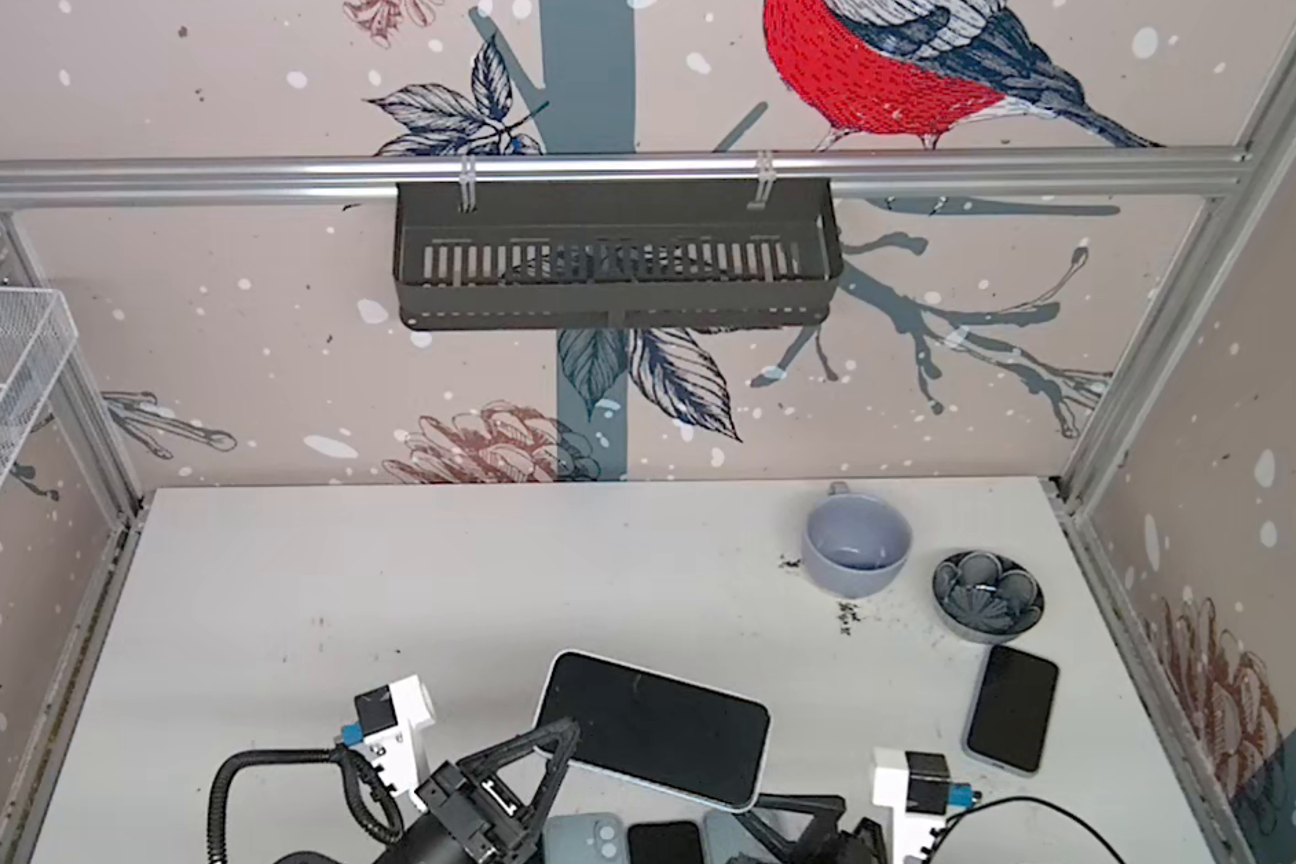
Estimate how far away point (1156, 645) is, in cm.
113.3
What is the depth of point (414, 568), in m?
1.18
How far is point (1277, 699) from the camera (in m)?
0.94
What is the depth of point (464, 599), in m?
1.16
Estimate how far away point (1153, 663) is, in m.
1.14
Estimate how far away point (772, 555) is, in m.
1.19
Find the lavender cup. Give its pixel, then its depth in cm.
(856, 545), 114.6 cm
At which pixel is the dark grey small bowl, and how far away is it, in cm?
(984, 595), 111.7 cm
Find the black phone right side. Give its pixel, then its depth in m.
(1011, 721), 1.017 m
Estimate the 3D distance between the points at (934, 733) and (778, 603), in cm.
22.5
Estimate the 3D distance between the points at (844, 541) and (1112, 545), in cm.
37.5
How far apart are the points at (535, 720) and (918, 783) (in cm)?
24.4
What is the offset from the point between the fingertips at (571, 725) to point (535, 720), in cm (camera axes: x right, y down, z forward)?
-2.4, -0.4, 0.0
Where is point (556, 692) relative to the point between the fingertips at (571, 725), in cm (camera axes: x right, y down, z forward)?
-1.0, -2.1, 0.4
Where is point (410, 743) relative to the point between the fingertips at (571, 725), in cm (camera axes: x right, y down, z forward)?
-10.5, 1.0, -1.0
